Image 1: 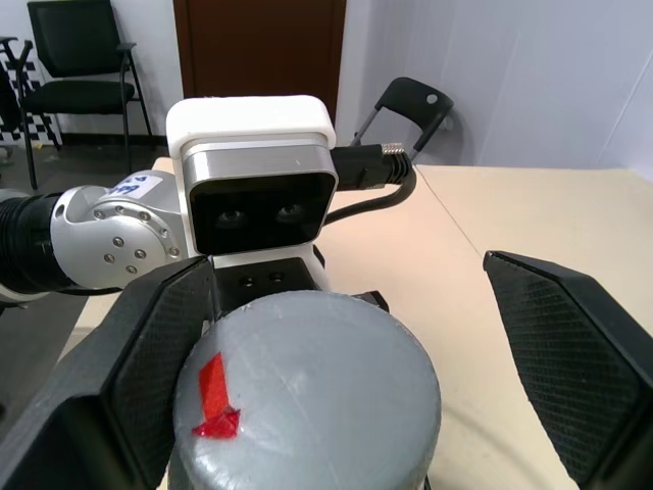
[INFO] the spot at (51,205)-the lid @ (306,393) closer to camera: the lid @ (306,393)
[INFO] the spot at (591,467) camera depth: 6.5 centimetres
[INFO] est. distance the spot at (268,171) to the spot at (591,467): 9.2 centimetres
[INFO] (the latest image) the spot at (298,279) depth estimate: 14.2 centimetres
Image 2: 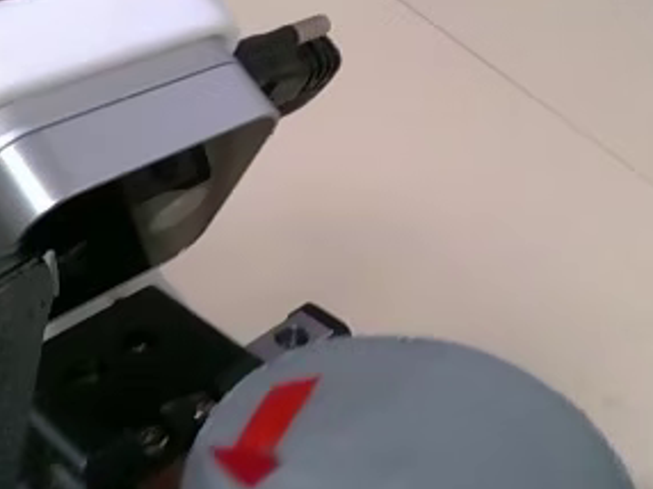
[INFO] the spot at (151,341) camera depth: 15.2 centimetres
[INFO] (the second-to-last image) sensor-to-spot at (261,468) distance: 6.1 centimetres
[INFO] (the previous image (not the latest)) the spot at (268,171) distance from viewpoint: 10.9 centimetres
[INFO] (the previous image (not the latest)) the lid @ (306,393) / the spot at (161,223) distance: 15.8 centimetres
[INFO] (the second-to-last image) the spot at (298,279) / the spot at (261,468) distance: 8.4 centimetres
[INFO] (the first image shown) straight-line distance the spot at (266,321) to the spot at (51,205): 19.4 centimetres
